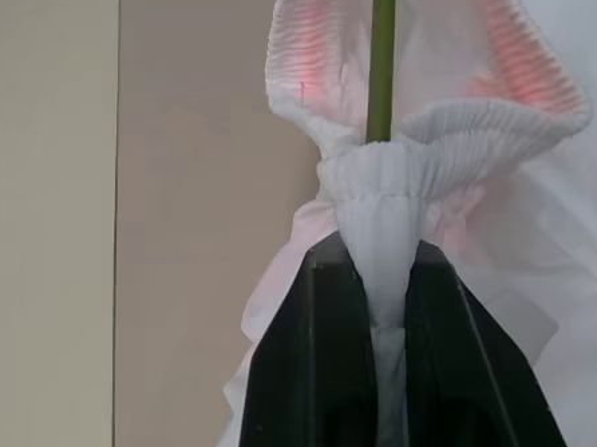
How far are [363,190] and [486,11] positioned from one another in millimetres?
64

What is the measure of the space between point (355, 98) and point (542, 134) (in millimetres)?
42

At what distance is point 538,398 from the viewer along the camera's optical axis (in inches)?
2.43

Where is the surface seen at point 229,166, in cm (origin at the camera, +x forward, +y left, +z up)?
(29.6, 3.8, 3.2)

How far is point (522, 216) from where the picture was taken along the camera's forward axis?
20.8 centimetres

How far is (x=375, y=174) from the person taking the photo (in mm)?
75

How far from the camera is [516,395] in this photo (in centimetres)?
6.1

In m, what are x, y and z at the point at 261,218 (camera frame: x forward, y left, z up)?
(0.271, 0.019, 0.002)

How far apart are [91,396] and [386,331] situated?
0.789 feet

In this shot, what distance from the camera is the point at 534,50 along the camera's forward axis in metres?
0.106

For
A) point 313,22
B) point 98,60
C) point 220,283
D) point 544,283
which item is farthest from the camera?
point 98,60

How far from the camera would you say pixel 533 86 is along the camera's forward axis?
0.352ft

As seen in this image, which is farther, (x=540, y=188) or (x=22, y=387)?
(x=22, y=387)

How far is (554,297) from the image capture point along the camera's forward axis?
0.194m

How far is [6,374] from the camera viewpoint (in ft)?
0.972

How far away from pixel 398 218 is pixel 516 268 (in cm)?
14.9

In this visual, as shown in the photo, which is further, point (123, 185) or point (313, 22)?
point (123, 185)

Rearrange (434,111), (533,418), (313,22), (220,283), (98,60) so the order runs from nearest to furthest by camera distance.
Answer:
(533,418) → (434,111) → (313,22) → (220,283) → (98,60)

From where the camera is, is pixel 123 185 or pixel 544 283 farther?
pixel 123 185

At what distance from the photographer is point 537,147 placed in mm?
100

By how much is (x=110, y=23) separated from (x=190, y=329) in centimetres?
26.3

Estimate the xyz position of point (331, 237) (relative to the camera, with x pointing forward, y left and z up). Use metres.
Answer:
(0.082, -0.005, -0.002)

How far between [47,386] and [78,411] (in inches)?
1.10
